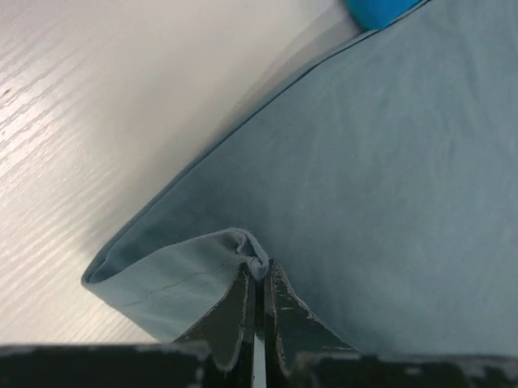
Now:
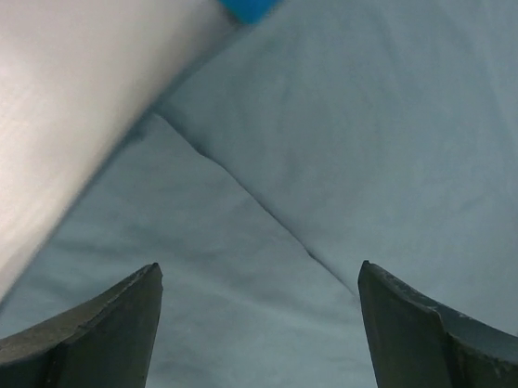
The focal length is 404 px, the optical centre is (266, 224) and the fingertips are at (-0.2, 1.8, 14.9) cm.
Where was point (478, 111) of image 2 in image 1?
out of view
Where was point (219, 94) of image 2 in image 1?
[330, 90]
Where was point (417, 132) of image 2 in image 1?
[484, 159]
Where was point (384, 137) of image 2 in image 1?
[456, 158]
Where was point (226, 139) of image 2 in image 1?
[328, 129]
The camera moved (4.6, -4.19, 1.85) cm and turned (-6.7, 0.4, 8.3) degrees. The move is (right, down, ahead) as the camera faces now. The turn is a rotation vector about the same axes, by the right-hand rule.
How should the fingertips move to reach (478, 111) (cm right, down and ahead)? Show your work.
Same point in image 1: out of view, so can't triangulate
Estimated depth ≈ 28.2 cm
Right of the camera ≈ 14.9 cm
Down from the camera ≈ -8.0 cm
Offset = (right, down, depth) - fingertips = (14.9, -8.0, 28.2) - (-0.2, 1.8, 14.9) = (15.1, -9.8, 13.3) cm
Between the fingers? no
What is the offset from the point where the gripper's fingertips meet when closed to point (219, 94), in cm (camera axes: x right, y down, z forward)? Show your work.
Same point in image 1: (330, 90)
Lens distortion: small
Corrected for the turn = (330, 90) rotated by (6.7, -0.4, -8.3) degrees = (306, 27)
Shift in x = 306 - 219 = 87 px
Pixels from centre = 306 - 266 = 40 px
Depth = (focal length × move right - pixels from centre × move ahead) / shift = (404 × 4.6 - 40 × 1.85) / 87 = (1858.4 - 74) / 87 = 1784.4 / 87 = 20.5 cm
Right of the camera = (x - centre x) × depth / focal length = (219 - 266) × 20.5 / 404 = -2.4 cm
Down from the camera = (y - centre y) × depth / focal length = (94 - 224) × 20.5 / 404 = -6.6 cm
Offset = (right, down, depth) - fingertips = (-2.4, -6.6, 20.5) - (-0.2, 1.8, 14.9) = (-2.2, -8.4, 5.6) cm
Between the fingers? no
